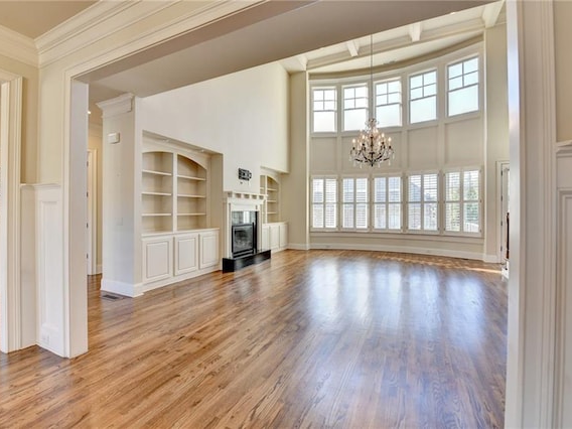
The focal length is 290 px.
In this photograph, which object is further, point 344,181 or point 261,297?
point 344,181

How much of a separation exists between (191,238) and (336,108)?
6505mm

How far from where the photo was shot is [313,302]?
3.96m

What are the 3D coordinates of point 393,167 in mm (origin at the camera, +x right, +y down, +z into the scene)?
(3248, -1414, 8541)

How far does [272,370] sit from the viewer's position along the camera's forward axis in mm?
2288

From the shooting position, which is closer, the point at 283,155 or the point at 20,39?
the point at 20,39

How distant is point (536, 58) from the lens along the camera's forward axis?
39.5 inches

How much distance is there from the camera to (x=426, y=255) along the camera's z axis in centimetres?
782

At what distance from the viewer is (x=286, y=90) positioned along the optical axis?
9.37 meters

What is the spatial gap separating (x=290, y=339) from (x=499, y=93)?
24.5 feet

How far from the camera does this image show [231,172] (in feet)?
21.1

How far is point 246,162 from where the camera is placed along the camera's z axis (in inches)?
278

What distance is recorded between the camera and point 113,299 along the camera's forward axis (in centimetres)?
425

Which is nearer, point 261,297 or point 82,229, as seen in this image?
point 82,229

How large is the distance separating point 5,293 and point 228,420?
7.82 ft

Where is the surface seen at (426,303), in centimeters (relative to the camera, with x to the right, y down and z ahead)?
(192, 121, 383)

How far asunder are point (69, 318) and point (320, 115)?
8.73 meters

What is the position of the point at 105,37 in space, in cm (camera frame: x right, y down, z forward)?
(-143, -140, 236)

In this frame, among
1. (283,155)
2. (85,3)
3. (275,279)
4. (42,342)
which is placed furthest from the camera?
(283,155)

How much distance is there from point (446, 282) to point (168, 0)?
17.5 ft

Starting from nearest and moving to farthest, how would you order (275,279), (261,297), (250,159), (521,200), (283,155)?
(521,200)
(261,297)
(275,279)
(250,159)
(283,155)

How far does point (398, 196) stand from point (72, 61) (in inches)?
311

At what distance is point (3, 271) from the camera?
2.71 m
